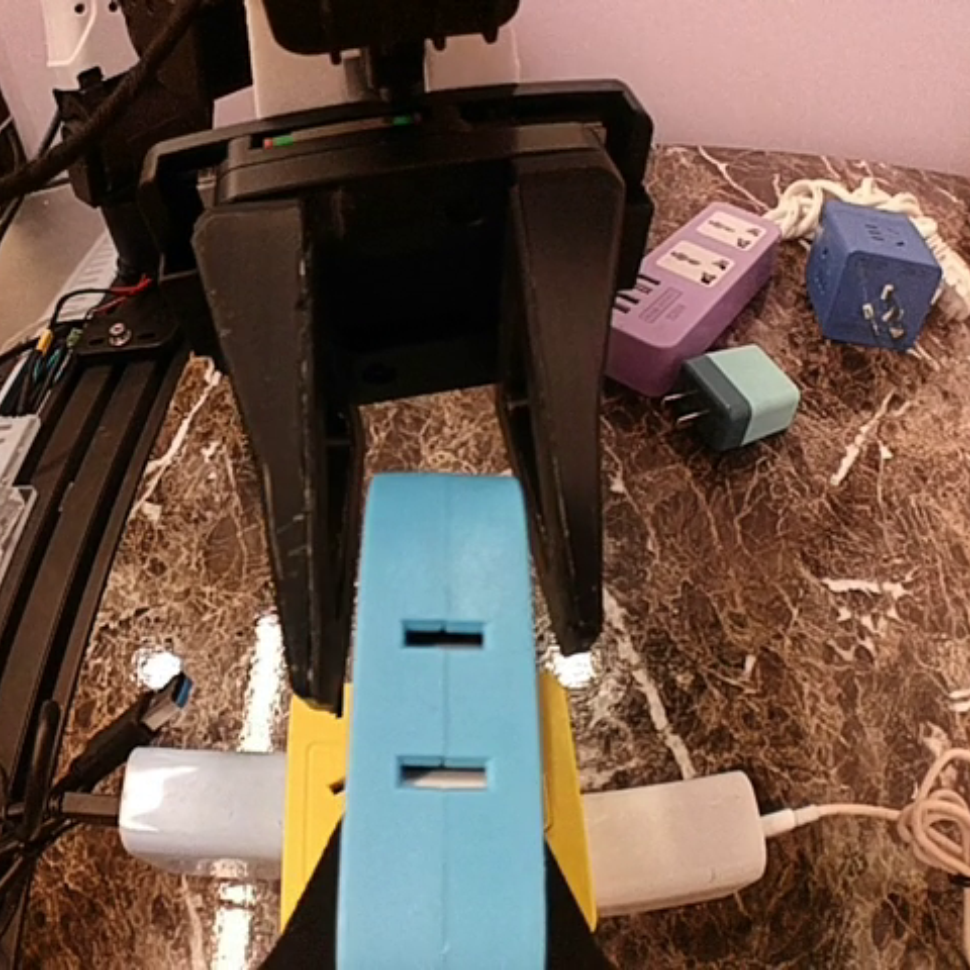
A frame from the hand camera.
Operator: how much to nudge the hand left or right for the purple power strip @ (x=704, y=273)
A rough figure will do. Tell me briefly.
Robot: For the purple power strip @ (x=704, y=273): 0.14 metres to the right.
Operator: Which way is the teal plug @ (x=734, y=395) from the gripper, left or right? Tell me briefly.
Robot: From what I can see, right.
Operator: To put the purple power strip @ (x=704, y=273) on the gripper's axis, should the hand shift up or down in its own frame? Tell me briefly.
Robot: It's up in the gripper's frame.
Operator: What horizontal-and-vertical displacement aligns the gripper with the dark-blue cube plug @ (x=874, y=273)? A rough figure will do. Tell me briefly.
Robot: Jog 0.23 metres to the right and 0.06 metres up.
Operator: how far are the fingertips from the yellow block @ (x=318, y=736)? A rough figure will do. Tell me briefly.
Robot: It measures 0.05 metres.
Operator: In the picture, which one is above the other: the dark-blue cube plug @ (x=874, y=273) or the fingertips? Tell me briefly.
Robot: In the picture, the dark-blue cube plug @ (x=874, y=273) is above the fingertips.
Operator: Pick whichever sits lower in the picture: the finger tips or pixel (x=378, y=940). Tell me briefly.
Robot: Pixel (x=378, y=940) is lower in the picture.
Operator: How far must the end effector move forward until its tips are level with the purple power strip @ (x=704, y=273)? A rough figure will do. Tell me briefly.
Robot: Estimated 0.28 metres.
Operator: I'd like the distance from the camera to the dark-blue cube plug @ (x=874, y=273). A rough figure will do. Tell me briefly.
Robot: It's roughly 0.30 metres from the lens.
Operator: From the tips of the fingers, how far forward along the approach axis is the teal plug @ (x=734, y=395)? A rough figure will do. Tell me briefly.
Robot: Something like 0.21 metres.
